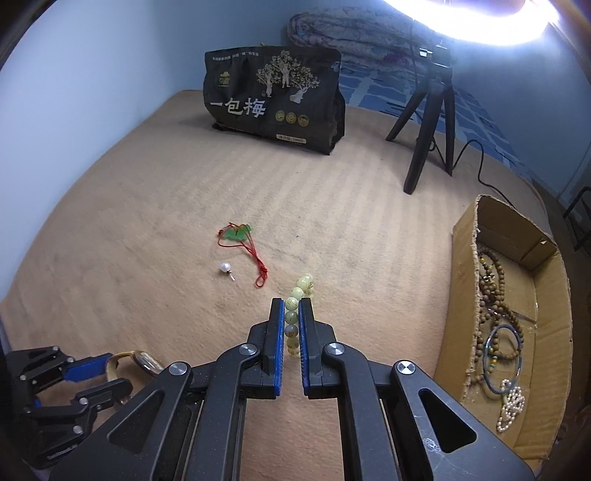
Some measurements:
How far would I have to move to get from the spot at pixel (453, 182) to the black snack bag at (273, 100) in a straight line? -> 29.9 centimetres.
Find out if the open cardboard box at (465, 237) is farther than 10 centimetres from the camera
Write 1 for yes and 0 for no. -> 1
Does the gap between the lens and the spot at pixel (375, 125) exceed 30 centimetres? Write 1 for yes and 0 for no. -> 1
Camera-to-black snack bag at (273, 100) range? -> 27.8 centimetres.
